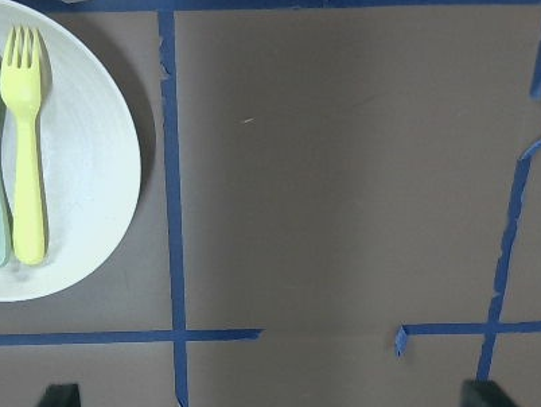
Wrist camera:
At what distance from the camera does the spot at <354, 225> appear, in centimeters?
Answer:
Its depth is about 45.0 cm.
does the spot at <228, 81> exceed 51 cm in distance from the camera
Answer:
No.
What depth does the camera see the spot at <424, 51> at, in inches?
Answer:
Somewhere near 16.3 in.
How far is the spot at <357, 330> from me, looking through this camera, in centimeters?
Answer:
I'd say 47.9 cm.
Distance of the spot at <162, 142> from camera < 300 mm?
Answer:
No.
